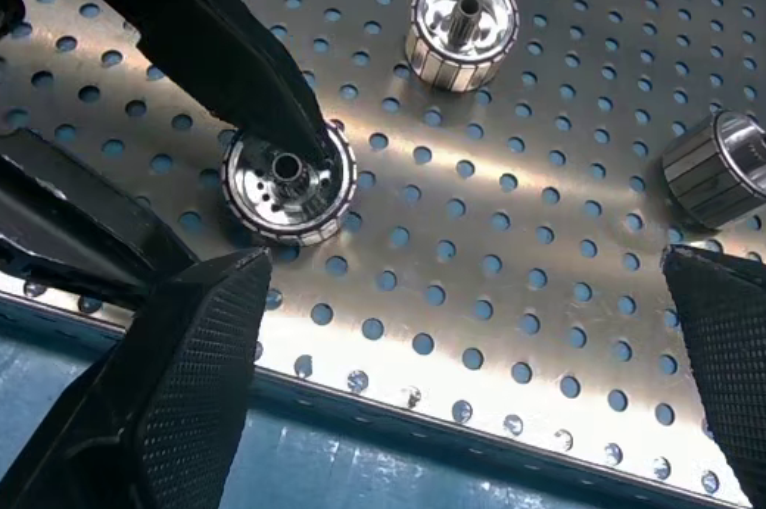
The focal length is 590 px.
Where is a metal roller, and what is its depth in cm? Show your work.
Position in the image: (724, 169)
Edge pixels: (701, 123), (746, 214)
Size in pixels = √((746 - 701)² + (214 - 123)²) = 102 px
Physical size ≈ 3.7 cm
Depth = focal length × physical size / size in pixels = 590 × 3.7 / 102 = 21.4 cm
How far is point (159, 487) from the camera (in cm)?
6.3
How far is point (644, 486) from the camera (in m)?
0.176
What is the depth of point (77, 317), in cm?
15.8
